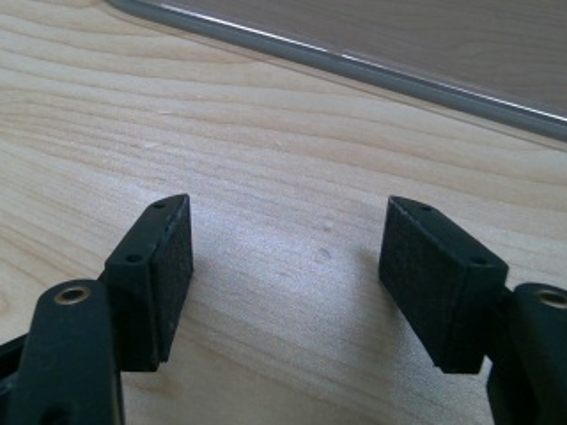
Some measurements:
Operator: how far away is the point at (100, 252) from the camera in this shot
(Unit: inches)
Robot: It's 4.2 in away.
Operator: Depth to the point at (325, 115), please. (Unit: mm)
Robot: 137 mm.
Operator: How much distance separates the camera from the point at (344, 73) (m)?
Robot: The depth is 0.148 m.
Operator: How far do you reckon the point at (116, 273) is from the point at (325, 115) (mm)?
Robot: Roughly 97 mm.
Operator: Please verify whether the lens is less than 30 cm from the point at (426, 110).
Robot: yes
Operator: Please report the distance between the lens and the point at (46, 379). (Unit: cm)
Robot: Its depth is about 4.5 cm.
